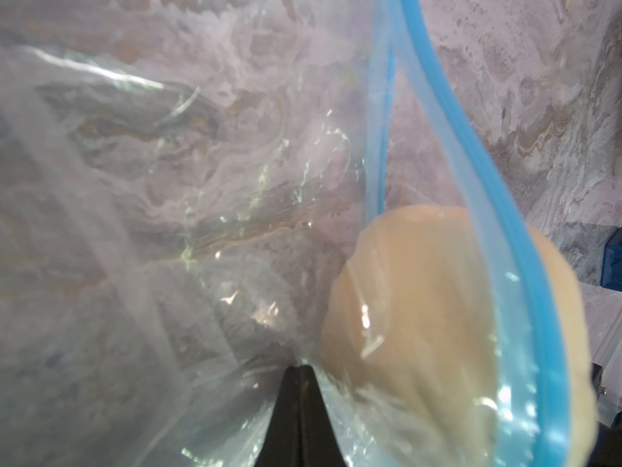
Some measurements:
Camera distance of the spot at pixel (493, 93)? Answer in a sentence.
It's 14.2cm away.
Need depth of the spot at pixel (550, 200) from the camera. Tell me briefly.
20.8cm, roughly.
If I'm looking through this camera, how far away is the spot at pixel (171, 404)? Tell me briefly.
7.6cm, roughly.
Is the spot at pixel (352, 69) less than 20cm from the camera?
Yep.
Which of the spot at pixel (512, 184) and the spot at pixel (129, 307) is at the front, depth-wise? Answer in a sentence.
The spot at pixel (129, 307) is nearer the lens.
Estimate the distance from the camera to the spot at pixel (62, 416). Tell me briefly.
Looks like 6.2cm.
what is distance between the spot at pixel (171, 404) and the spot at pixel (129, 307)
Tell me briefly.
Looks like 3.1cm.
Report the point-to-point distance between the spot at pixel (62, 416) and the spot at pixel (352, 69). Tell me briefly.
About 12.5cm, straight-line.
